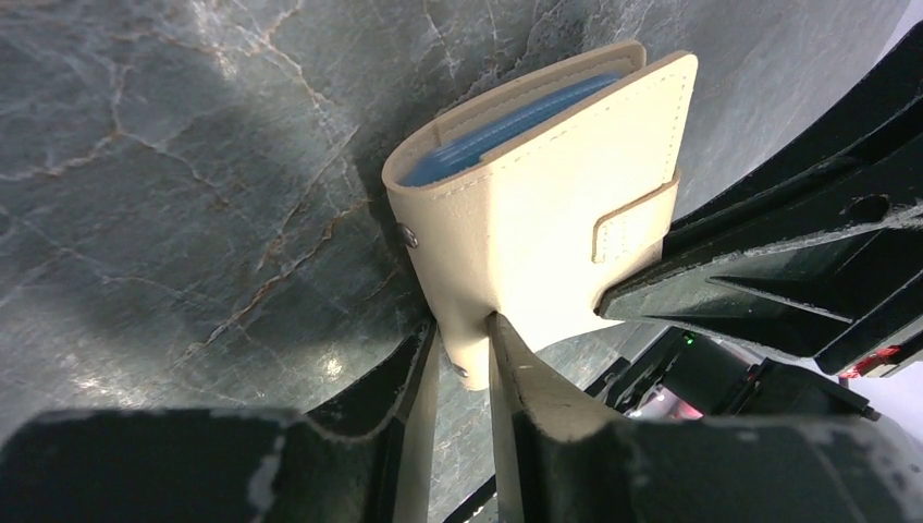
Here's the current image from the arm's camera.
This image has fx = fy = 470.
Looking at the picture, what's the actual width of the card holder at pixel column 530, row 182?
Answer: around 7.8 cm
